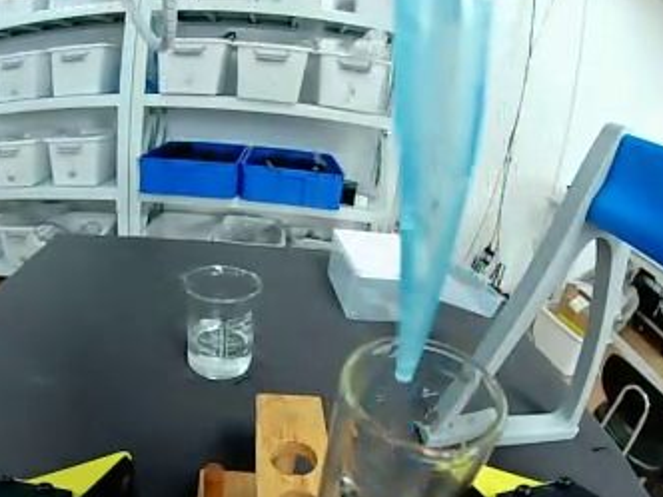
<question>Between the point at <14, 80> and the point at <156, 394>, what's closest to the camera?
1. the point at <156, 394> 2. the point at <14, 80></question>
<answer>1. the point at <156, 394></answer>
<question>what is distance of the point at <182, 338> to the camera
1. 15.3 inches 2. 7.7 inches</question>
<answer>1. 15.3 inches</answer>
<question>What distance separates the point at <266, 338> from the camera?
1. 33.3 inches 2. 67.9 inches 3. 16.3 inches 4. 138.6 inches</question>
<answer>3. 16.3 inches</answer>
